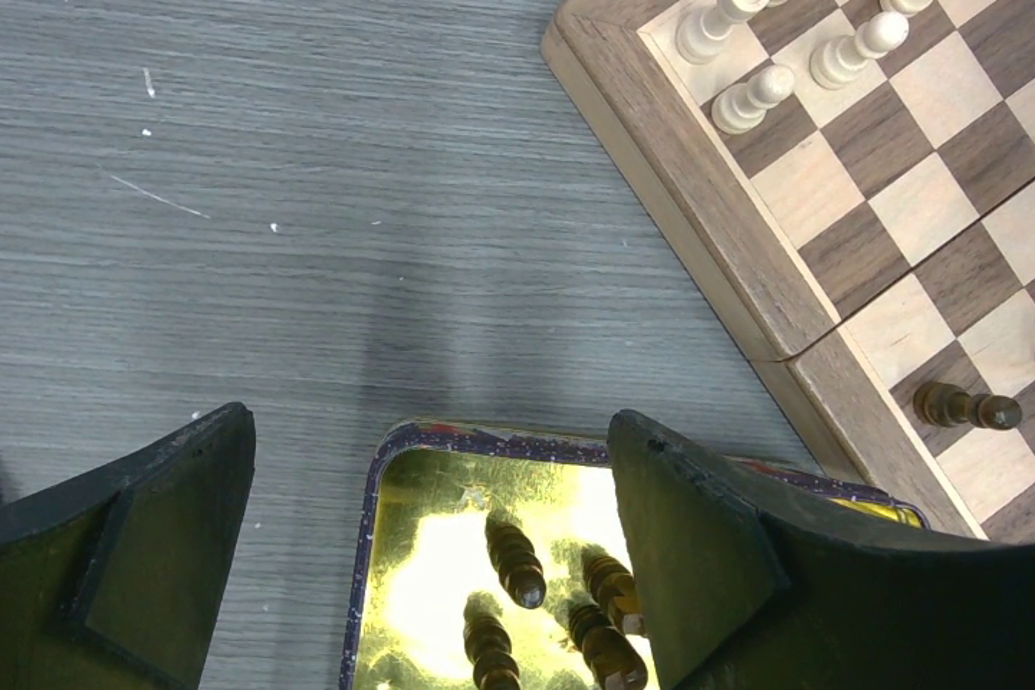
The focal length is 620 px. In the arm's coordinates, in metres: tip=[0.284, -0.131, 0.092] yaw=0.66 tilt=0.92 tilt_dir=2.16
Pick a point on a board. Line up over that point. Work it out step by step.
Board: at (814, 209)
Spot straight below the gripper: (412, 407)
Gap right in the picture ≈ 0.135 m
Gap up in the picture ≈ 0.068 m
Picture right, in the arm's axes = (cos(yaw), sin(yaw)) = (cos(0.66), sin(0.66)) = (0.790, 0.613)
Picture up, in the arm's axes = (-sin(yaw), cos(yaw)) = (-0.613, 0.790)
Move = gap right × picture right + gap up × picture up = 0.135 × (0.790, 0.613) + 0.068 × (-0.613, 0.790) = (0.065, 0.136) m
Target = tip + move = (0.284, -0.131) + (0.065, 0.136) = (0.349, 0.005) m
Length of the move = √(0.065² + 0.136²) = 0.151 m
Lined up to begin with (within 0.02 m)? 0.151 ≥ 0.02, so no
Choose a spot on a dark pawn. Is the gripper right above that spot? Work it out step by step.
Dark pawn: at (949, 408)
Spot straight below the gripper: (412, 407)
Gap right in the picture ≈ 0.177 m
Gap up in the picture ≈ 0.000 m
Picture right, in the arm's axes = (cos(yaw), sin(yaw)) = (cos(0.66), sin(0.66)) = (0.790, 0.613)
Picture up, in the arm's axes = (-sin(yaw), cos(yaw)) = (-0.613, 0.790)
Move = gap right × picture right + gap up × picture up = 0.177 × (0.790, 0.613) + 0.000 × (-0.613, 0.790) = (0.140, 0.109) m
Target = tip + move = (0.284, -0.131) + (0.140, 0.109) = (0.424, -0.022) m
Length of the move = √(0.140² + 0.109²) = 0.177 m
Lined up (within 0.02 m)? 0.177 ≥ 0.02, so no
